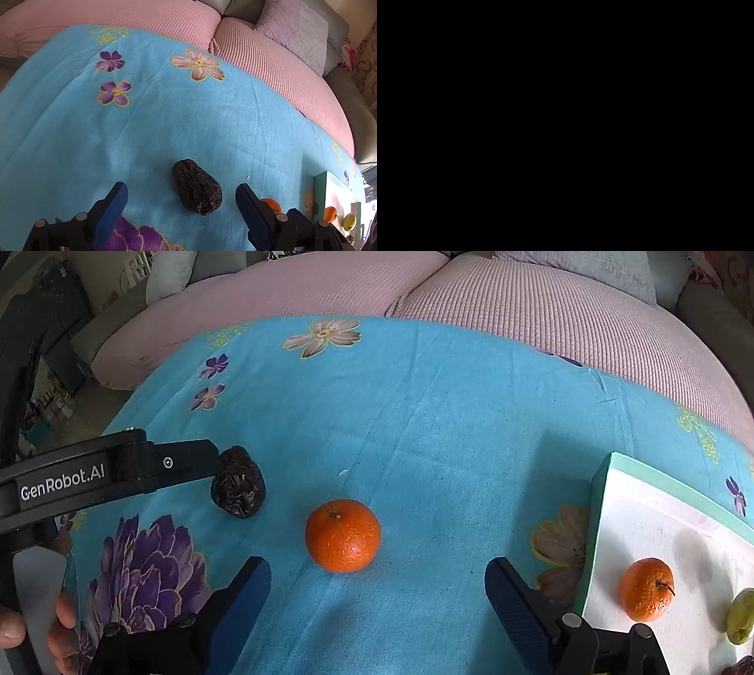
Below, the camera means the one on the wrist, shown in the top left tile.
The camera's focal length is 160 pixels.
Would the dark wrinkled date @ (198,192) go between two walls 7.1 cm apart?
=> Yes.
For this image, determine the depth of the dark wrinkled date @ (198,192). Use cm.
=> About 12.9 cm.
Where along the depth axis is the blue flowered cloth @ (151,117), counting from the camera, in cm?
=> 17.3 cm or so.
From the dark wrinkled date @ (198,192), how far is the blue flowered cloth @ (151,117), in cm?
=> The distance is about 9.4 cm.
